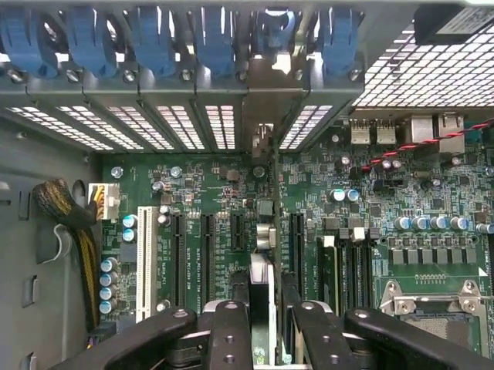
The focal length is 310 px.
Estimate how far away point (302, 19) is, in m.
0.098
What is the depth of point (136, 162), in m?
0.215
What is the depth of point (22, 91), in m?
0.109
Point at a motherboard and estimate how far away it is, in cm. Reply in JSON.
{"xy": [390, 239], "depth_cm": 21.4}
